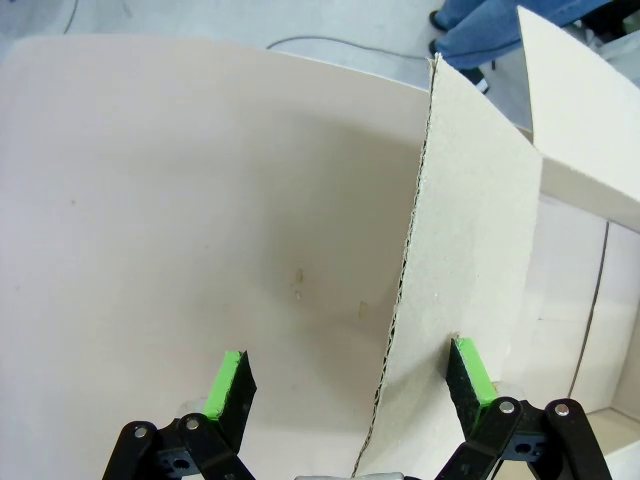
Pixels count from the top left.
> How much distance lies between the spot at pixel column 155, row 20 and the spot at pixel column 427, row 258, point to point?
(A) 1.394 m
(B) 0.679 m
A
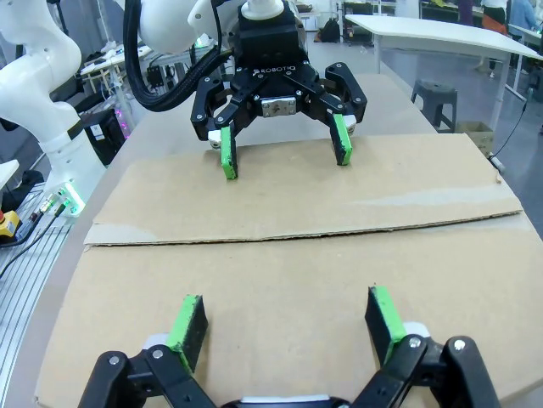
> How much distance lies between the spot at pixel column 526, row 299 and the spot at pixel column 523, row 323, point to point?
0.017 m.
